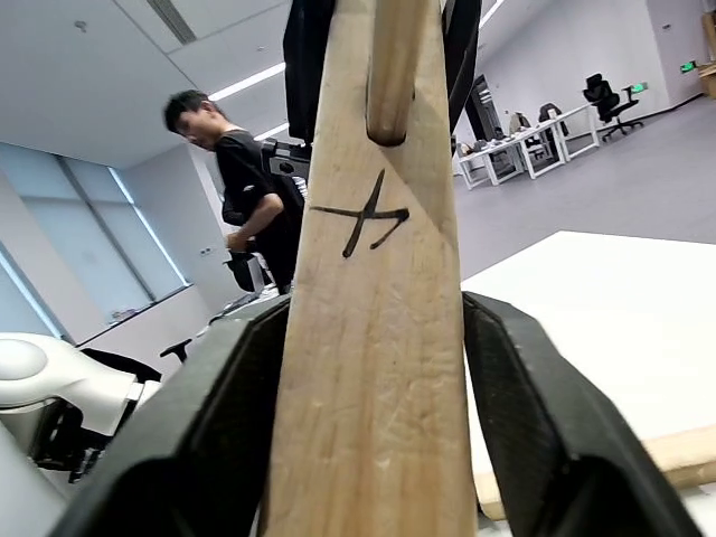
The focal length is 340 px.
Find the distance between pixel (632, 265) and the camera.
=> 55.3 centimeters
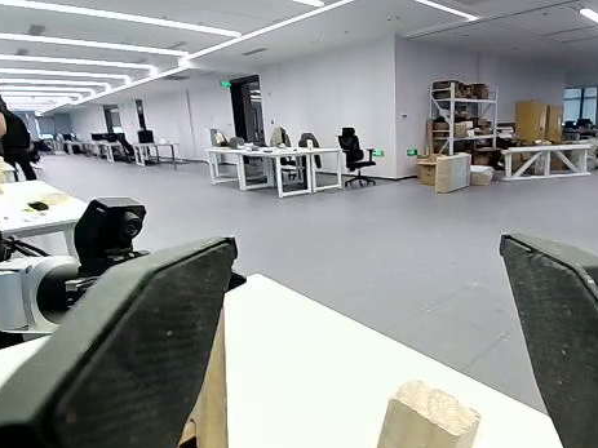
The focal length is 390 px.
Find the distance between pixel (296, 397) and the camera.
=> 53.5 centimeters
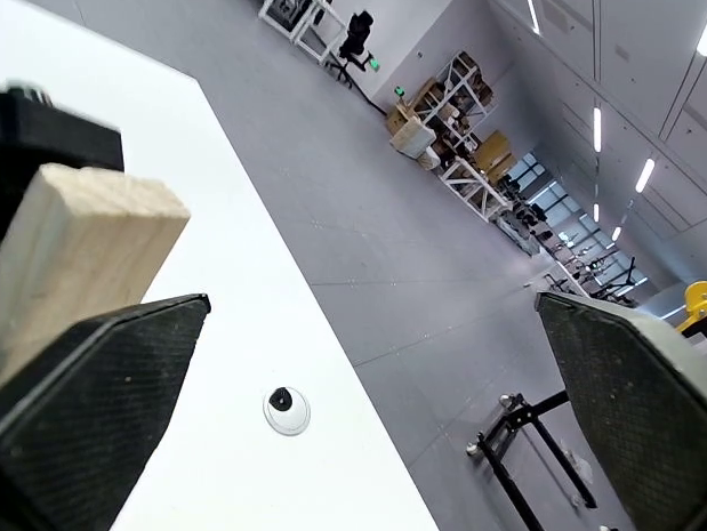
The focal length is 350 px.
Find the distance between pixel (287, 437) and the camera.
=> 35.2 centimeters
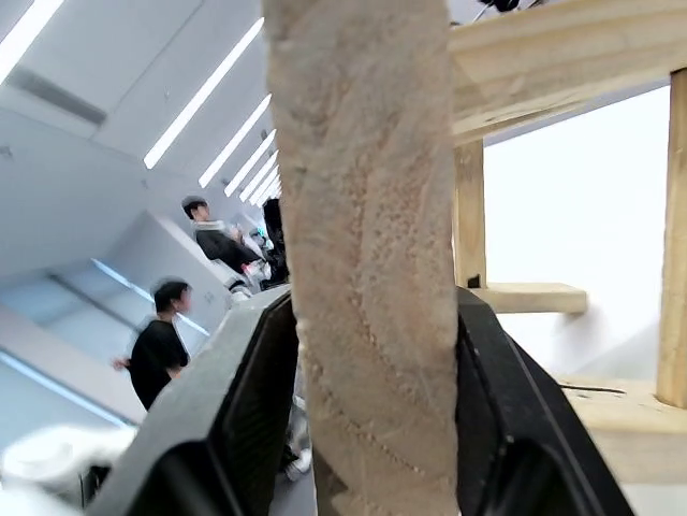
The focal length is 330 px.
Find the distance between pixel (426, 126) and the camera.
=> 6.3 centimeters
